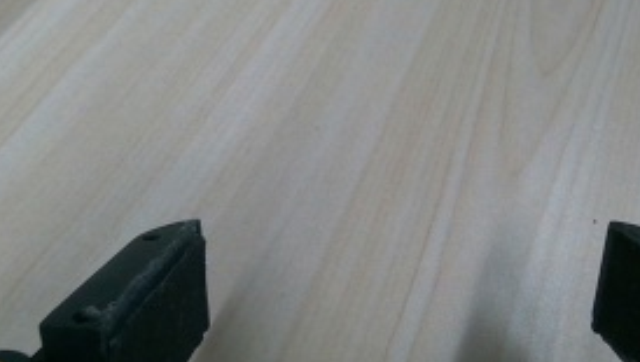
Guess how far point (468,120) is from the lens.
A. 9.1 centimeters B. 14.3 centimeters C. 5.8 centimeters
B.
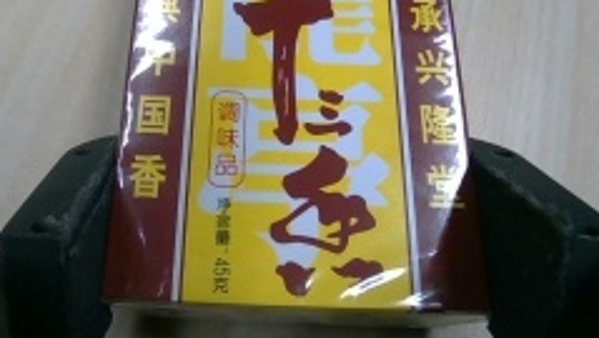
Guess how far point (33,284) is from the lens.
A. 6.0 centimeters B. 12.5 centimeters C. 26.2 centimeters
A.
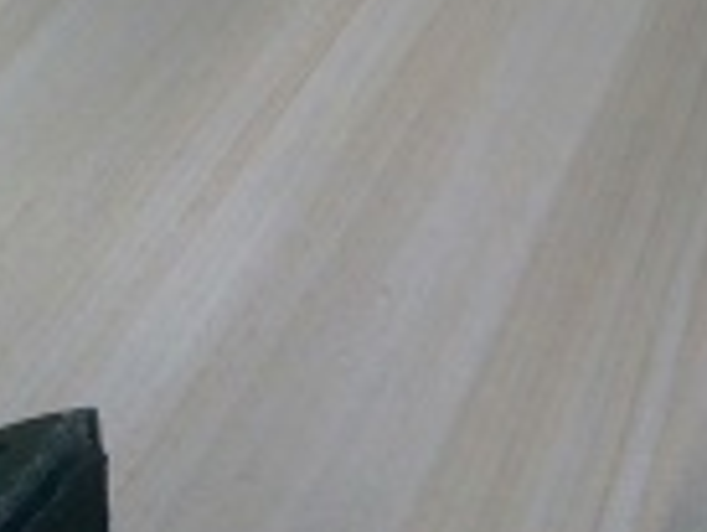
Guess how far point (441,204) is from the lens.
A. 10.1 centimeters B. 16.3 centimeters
B.
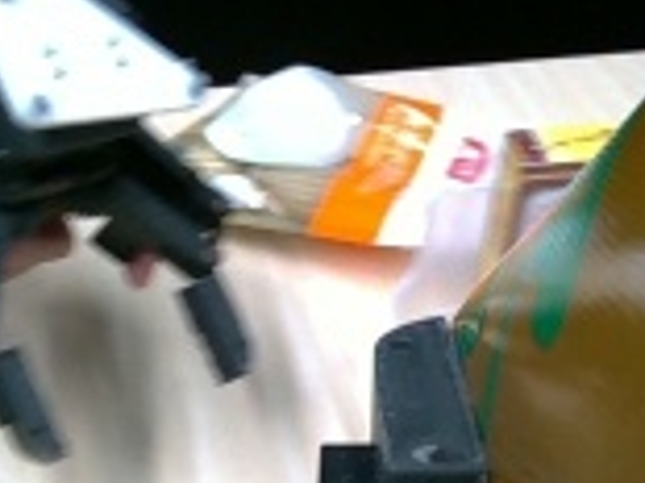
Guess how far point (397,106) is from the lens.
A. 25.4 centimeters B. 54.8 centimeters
B.
